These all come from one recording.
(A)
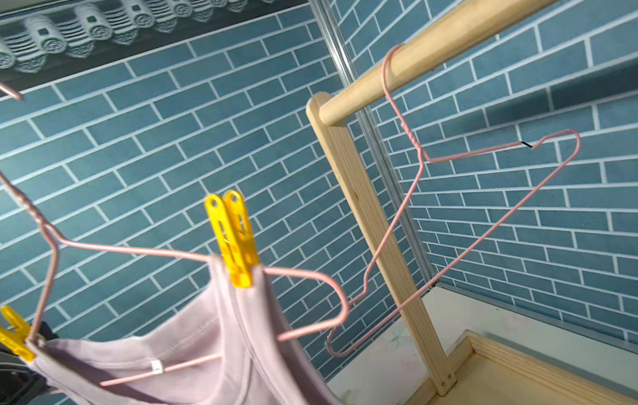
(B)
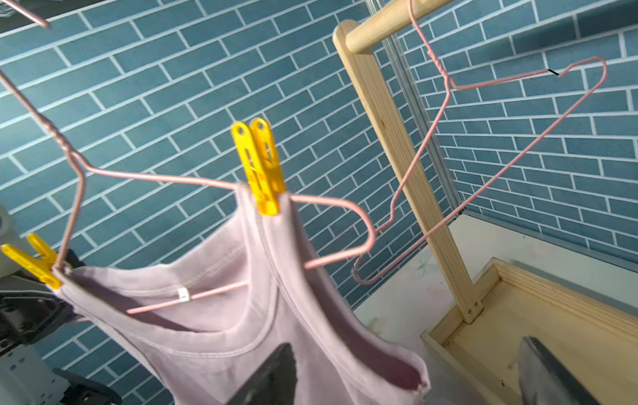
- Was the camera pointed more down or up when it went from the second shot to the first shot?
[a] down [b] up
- [b] up
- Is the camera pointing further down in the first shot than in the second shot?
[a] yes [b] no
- [b] no
